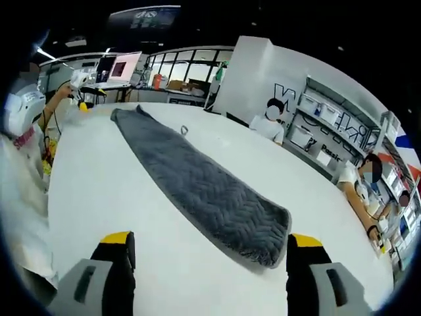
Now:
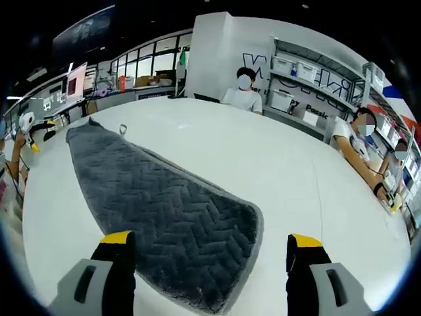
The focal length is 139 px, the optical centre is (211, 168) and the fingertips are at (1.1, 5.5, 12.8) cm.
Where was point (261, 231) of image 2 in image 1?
[290, 225]
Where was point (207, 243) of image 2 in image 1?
[260, 225]
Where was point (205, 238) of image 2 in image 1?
[259, 223]
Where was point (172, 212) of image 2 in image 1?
[237, 204]
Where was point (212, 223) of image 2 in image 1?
[261, 215]
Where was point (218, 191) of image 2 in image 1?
[262, 197]
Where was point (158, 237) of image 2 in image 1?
[231, 217]
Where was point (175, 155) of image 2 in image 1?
[227, 165]
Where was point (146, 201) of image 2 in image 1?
[217, 192]
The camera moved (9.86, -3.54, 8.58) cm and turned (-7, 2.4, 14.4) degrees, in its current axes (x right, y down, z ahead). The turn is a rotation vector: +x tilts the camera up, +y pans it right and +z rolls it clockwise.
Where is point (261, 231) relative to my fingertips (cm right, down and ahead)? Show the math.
In image 1: (290, 225)
Lens distortion: large, but it has little effect on this depth
Corrected for the turn = (290, 225) rotated by (7, -2.4, -14.4) degrees = (289, 186)
Disparity in y = 186 − 231 = -45 px
Pixels from centre = 186 − 168 = 18 px
Depth = (focal length × move down − pixels from centre × move ahead) / disparity = (139 × (-3.54) − 18 × 8.58) / (-45) = (-492.06 − 154.44) / (-45) = -646.5 / (-45) = 14.4 cm
Right of the camera ≈ 5.9 cm
Down from the camera ≈ 7.4 cm
From the fingertips = (right, down, depth) − fingertips = (5.9, 7.4, 14.4) − (1.1, 5.5, 12.8) = (4.8, 1.9, 1.6) cm
Between the fingers? no
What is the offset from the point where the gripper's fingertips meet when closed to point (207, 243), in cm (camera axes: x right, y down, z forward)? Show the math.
In image 1: (260, 225)
Lens distortion: too large to triangulate
Estimated depth ≈ 14.1 cm
Right of the camera ≈ -0.5 cm
Down from the camera ≈ 8.4 cm
From the fingertips = (right, down, depth) − fingertips = (-0.5, 8.4, 14.1) − (1.1, 5.5, 12.8) = (-1.6, 2.9, 1.3) cm
Between the fingers? no
